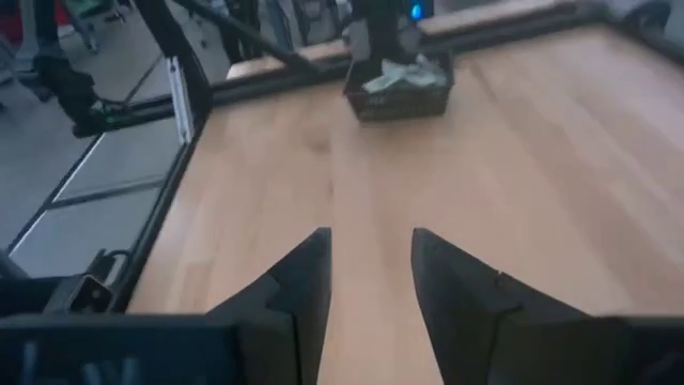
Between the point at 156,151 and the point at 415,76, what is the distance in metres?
2.456

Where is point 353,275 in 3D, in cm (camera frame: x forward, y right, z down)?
(34.3, 1.3, 8.3)

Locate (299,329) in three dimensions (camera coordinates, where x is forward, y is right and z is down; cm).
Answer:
(6.1, -0.7, 2.4)

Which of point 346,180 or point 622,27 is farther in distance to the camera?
point 622,27

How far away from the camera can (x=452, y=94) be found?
534 mm

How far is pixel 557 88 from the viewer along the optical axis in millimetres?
489

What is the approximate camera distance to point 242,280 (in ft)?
1.206

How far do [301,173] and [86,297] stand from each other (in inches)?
10.69

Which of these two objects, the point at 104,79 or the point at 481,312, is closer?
the point at 481,312

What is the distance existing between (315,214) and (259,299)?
1.150 feet

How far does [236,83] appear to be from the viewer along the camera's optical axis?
2.283 ft

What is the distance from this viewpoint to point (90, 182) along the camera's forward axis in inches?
92.88

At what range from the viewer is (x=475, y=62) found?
0.591 metres

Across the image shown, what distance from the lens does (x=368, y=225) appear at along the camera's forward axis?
38.5 centimetres

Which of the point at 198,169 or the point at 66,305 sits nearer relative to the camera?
the point at 66,305

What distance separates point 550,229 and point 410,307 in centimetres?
15.7

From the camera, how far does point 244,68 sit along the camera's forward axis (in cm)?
78.8

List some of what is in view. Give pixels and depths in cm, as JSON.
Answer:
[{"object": "bin", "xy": [398, 103], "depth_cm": 50.1}, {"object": "sachets", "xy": [401, 77], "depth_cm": 50.4}]
